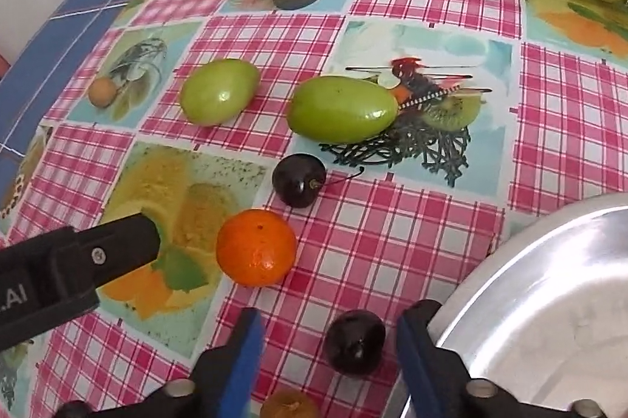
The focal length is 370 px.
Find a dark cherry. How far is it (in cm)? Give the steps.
Position in the image: (354, 340)
Endpoints: (325, 336), (383, 347)
Size in pixels = sqrt((383 - 325)^2 + (347 - 336)^2) = 59 px
True size: about 2.3 cm
Distance from the camera = focal length * true size / size in pixels = 370 * 2.3 / 59 = 14.4 cm
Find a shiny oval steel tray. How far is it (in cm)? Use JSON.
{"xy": [627, 301], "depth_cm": 13.4}
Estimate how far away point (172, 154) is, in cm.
22.9
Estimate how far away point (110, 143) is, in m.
0.251
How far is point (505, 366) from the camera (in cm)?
14.0
